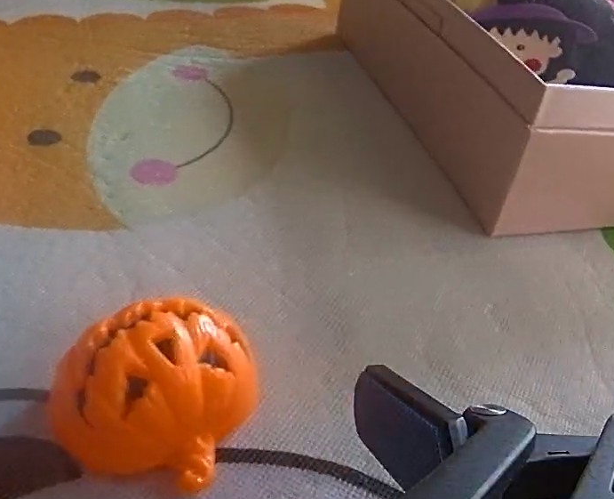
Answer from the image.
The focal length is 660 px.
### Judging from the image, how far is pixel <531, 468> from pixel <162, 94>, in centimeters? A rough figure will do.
26

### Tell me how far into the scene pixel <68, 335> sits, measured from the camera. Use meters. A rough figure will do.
0.19

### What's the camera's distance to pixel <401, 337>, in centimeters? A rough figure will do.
22

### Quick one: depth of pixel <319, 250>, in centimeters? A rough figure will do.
24

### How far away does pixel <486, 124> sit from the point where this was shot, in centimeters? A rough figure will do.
26

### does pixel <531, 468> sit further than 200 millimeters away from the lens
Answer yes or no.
No

